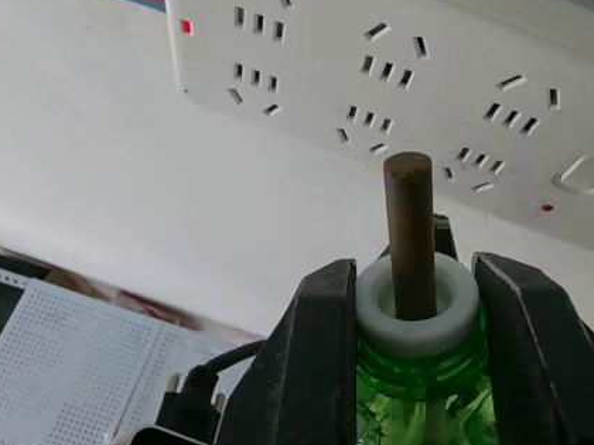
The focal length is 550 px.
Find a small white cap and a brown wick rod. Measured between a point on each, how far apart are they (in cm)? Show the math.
Small white cap: at (440, 334), depth: about 8.6 cm
Brown wick rod: at (408, 168), depth: about 7.9 cm
Gap in the image plane: about 2.6 cm
Depth gap = 8.6 - 7.9 = 0.7 cm
Distance = sqrt(gap in the image plane^2 + depth gap^2) = sqrt(2.6^2 + 0.7^2) = 2.7 cm
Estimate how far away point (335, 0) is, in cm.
15.3
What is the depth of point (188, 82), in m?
0.21
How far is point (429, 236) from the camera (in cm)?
8.6
